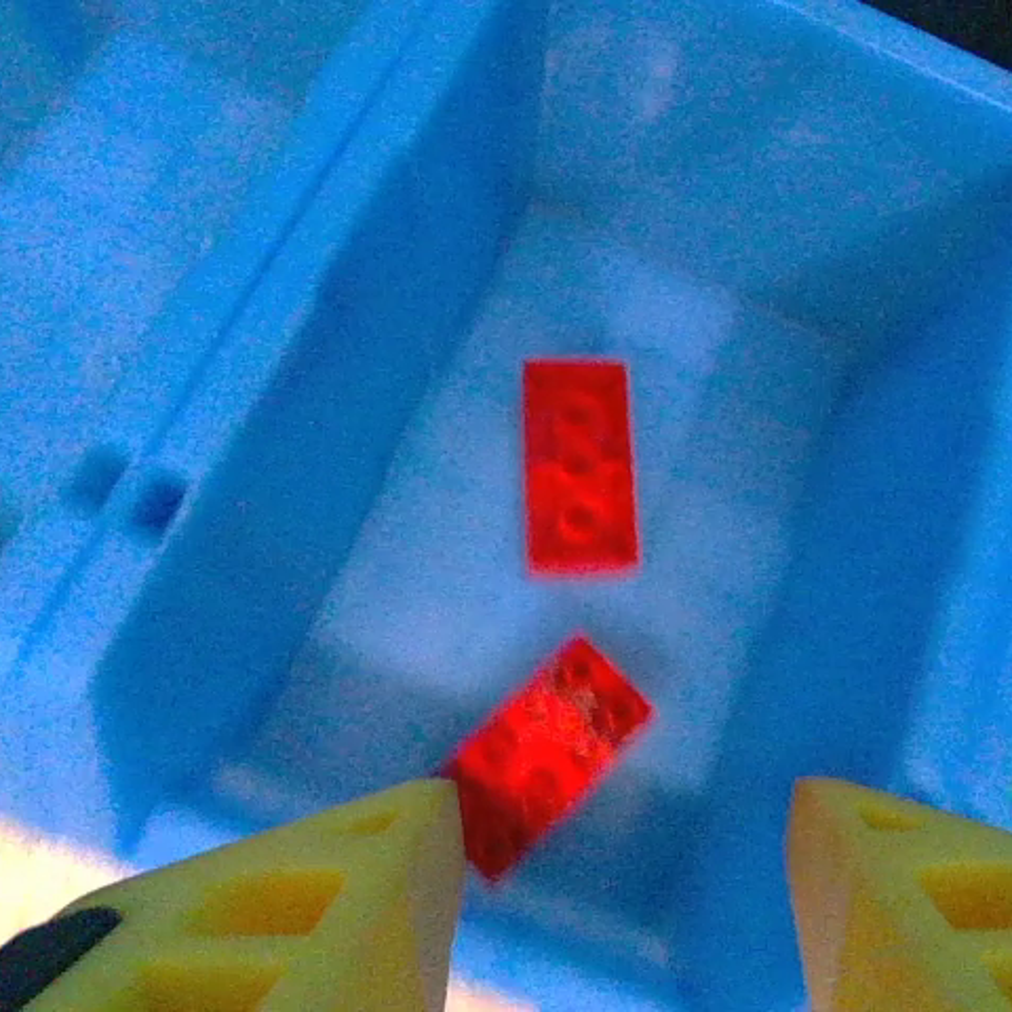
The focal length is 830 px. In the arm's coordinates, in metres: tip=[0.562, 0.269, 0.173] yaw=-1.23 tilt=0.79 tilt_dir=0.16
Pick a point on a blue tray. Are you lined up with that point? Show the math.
Blue tray: pixel (943, 332)
Spot straight below the gripper: (529, 801)
Gap right in the picture ≈ 0.101 m
Gap up in the picture ≈ 0.118 m
Picture right, in the arm's axes = (cos(yaw), sin(yaw)) = (cos(-1.23), sin(-1.23)) = (0.334, -0.942)
Picture up, in the arm's axes = (-sin(yaw), cos(yaw)) = (0.942, 0.334)
Move = gap right · picture right + gap up · picture up = 0.101 · (0.334, -0.942) + 0.118 · (0.942, 0.334) = (0.145, -0.056) m
Target = tip + move = (0.562, 0.269) + (0.145, -0.056) = (0.707, 0.213) m
Distance to move = √(0.145² + (-0.056)²) = 0.155 m
Lined up (within 0.02 m)? 0.155 ≥ 0.02, so no
